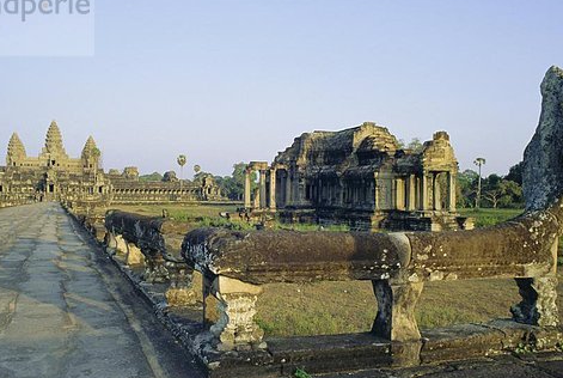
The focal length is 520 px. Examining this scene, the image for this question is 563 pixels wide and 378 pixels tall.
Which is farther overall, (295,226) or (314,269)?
(295,226)

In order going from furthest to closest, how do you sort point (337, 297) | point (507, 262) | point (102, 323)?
point (337, 297), point (102, 323), point (507, 262)

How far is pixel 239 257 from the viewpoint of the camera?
3.46 m

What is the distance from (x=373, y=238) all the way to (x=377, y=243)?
54 millimetres

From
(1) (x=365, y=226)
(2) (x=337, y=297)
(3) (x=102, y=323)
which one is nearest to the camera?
(3) (x=102, y=323)

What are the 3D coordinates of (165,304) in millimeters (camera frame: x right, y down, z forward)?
(-1175, 1170, 5197)

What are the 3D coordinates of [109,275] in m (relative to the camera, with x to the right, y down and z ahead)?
(-2.73, 1.37, 8.13)

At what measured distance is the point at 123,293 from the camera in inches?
262

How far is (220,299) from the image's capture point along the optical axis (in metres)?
3.55

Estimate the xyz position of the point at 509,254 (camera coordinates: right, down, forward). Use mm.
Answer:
(1801, 516, 4109)

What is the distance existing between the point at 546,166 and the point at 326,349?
102 inches

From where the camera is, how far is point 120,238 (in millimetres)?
10027

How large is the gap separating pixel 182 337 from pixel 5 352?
137cm

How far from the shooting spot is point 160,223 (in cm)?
607

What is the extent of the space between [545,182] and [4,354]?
4.67 meters

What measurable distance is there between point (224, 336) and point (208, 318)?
0.69m

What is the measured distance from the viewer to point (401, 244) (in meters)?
3.81

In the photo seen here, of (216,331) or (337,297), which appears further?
(337,297)

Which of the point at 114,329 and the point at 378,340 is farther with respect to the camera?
the point at 114,329

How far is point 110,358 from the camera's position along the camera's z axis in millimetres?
3921

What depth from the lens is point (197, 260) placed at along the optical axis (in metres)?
3.73

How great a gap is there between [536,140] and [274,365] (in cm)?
309

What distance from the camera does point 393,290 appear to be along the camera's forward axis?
3811 millimetres
